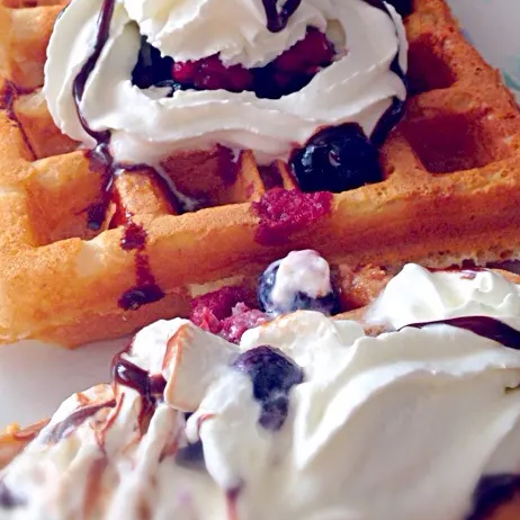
**Does the whipped cream swirl @ 270,459 lie farther from the camera than the raspberry @ 288,213? (Y/N)**
N.

**What's the distance to the waffle @ 236,234 from the camera position? Say it as you would aloud.**
Twenty-six centimetres.

**i need the depth for the blueberry @ 335,160
Say it as you would aloud.**
Twenty-six centimetres.

**Length of the straight line joining the waffle @ 236,234 and the blueberry @ 335,160? Say it as you would aloud.**
Two centimetres.

